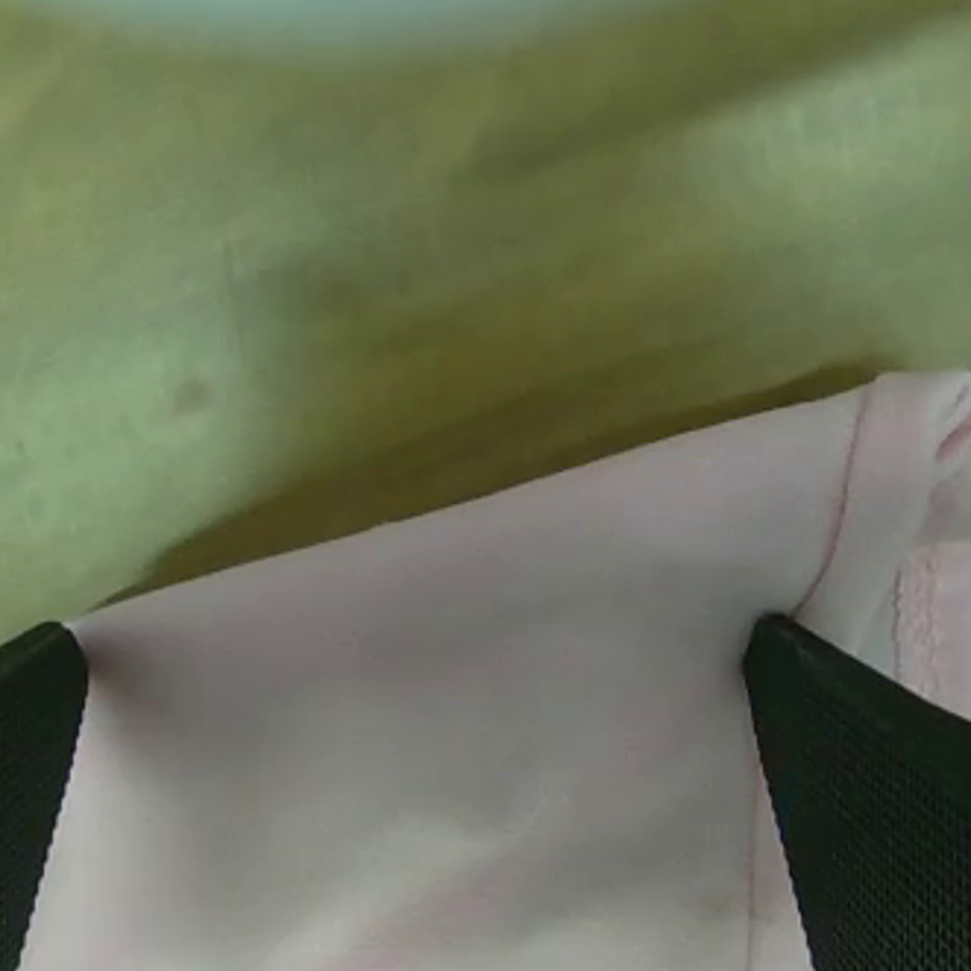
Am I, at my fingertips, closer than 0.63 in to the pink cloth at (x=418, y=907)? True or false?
false
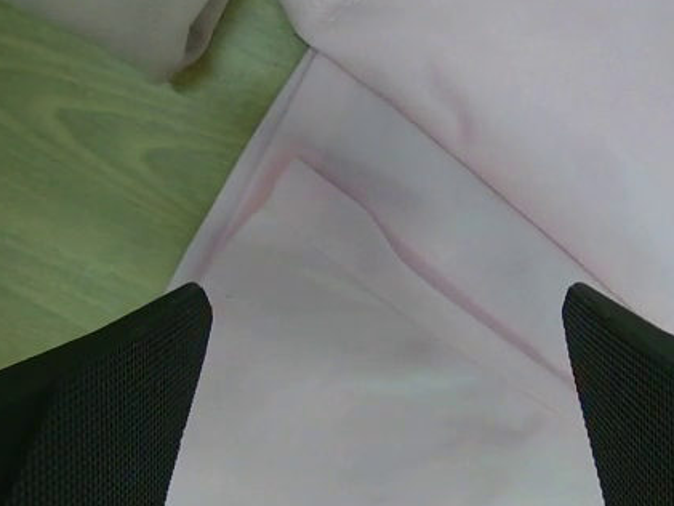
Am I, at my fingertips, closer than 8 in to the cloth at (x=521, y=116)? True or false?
true
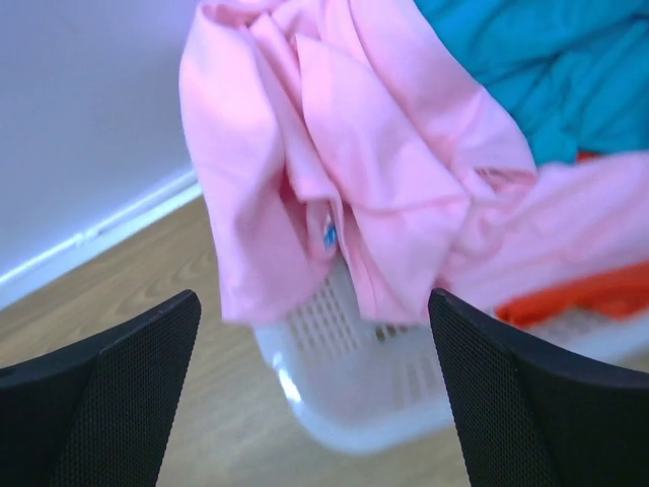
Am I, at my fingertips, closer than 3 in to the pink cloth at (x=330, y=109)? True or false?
false
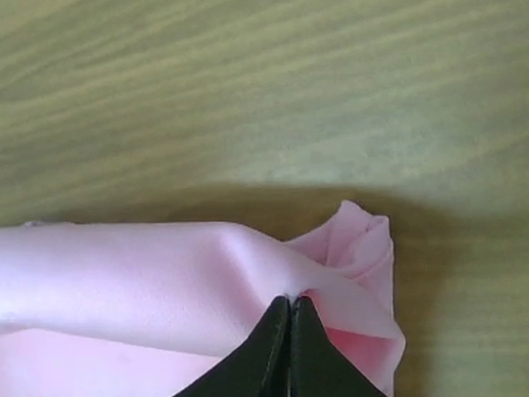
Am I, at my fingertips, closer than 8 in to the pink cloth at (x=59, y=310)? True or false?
true
